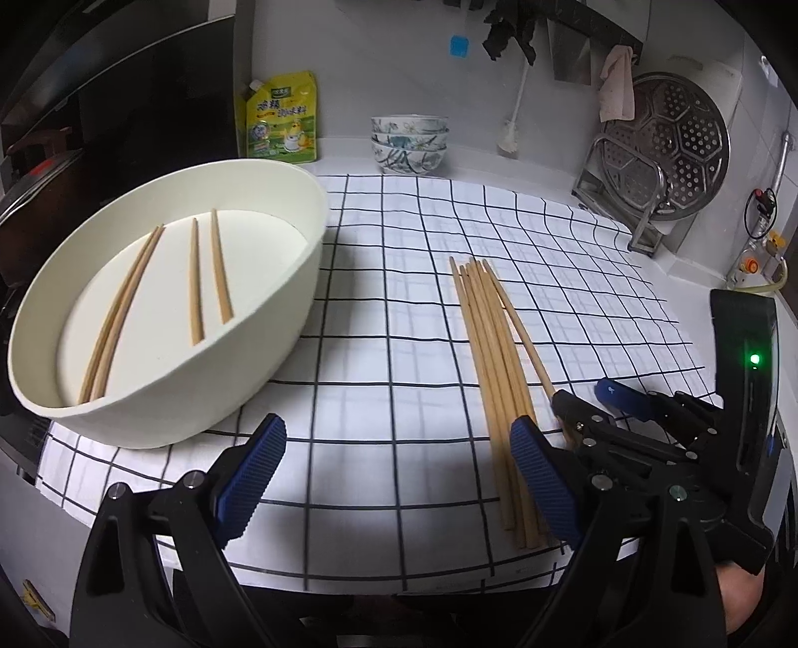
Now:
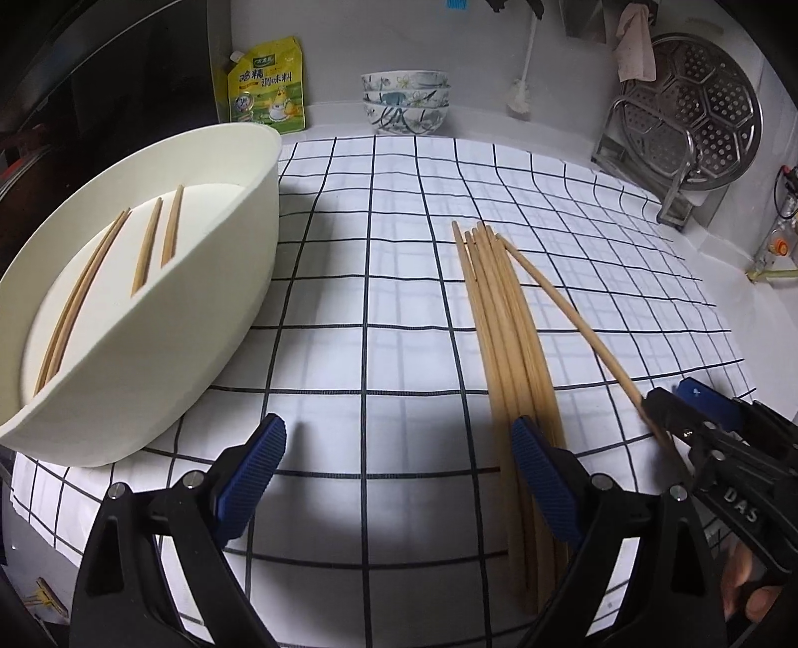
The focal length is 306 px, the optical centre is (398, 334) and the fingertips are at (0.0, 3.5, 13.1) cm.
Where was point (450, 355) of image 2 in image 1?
[451, 359]
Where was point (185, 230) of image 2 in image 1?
[230, 253]
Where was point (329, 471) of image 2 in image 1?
[369, 440]
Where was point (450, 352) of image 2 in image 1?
[451, 356]
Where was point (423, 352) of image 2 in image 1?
[431, 357]
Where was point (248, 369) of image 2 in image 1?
[299, 366]
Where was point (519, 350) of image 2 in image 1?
[502, 357]
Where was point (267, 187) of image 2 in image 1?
[318, 241]
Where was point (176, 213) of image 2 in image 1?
[217, 237]
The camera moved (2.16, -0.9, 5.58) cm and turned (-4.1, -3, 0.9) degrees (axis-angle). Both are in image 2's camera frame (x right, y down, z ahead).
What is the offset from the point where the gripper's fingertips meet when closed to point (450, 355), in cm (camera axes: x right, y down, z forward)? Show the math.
Same point in image 1: (451, 359)
Lens distortion: small
Without the rotation = (451, 359) rotated by (4.1, 3, -0.9) degrees = (468, 336)
Shift in y = 336 - 355 = -19 px
Pixels from centre = 336 - 334 = 2 px
Depth = (focal length * move down - pixels from centre * move ahead) / shift = (306 * (-0.9) - 2 * 5.58) / (-19) = (-275.4 - 11.16) / (-19) = -286.56 / (-19) = 15.1 cm
Right of the camera = (x - centre x) * depth / focal length = (450 - 398) * 15.1 / 306 = 2.6 cm
Down from the camera = (y - centre y) * depth / focal length = (355 - 334) * 15.1 / 306 = 1.0 cm
Offset = (right, down, depth) - fingertips = (2.6, 1.0, 15.1) - (0.0, 3.5, 13.1) = (2.6, -2.5, 2.0) cm
Would the fingertips close on that exact spot? no
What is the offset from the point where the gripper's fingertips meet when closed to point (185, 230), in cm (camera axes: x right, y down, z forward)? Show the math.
Same point in image 1: (230, 253)
Lens distortion: too large to triangulate
Estimated depth ≈ 17.8 cm
Right of the camera ≈ -15.9 cm
Down from the camera ≈ -7.8 cm
Offset = (right, down, depth) - fingertips = (-15.9, -7.8, 17.8) - (0.0, 3.5, 13.1) = (-15.9, -11.3, 4.7) cm
Would the fingertips close on that exact spot? no
